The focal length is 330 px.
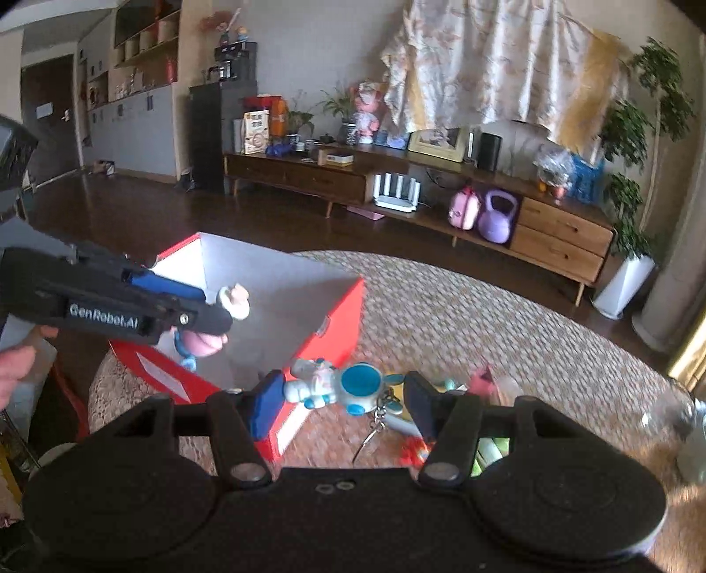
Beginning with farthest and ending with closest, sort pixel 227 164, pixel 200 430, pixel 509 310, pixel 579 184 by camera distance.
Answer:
pixel 227 164 → pixel 579 184 → pixel 509 310 → pixel 200 430

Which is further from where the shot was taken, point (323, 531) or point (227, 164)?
point (227, 164)

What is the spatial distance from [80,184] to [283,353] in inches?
185.47

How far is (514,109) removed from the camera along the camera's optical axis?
1334 mm

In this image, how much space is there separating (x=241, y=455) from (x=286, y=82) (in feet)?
8.608

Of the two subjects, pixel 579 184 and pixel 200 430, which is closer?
pixel 200 430

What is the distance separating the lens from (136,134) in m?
2.674

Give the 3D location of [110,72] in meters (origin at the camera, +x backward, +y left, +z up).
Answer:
(-2.554, 2.979, 2.883)

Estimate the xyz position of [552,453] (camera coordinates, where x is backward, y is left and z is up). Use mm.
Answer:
(-55, -44, -33)

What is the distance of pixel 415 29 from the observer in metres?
1.347

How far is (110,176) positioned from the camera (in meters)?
3.254

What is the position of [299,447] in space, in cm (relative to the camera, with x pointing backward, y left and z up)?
(-31.9, 4.9, -15.4)

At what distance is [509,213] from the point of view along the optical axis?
4.876 feet

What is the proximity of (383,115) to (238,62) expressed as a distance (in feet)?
4.239

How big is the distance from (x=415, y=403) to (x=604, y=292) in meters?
1.847

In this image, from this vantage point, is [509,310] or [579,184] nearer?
[509,310]

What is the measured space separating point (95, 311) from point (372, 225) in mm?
2004

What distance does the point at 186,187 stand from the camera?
2526mm

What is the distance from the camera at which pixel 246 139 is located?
81.52 inches

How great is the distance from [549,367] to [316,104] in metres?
2.244

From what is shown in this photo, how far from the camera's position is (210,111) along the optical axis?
6.744 ft

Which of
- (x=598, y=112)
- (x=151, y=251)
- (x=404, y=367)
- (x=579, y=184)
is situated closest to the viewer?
(x=404, y=367)

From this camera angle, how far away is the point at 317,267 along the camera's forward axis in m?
0.405
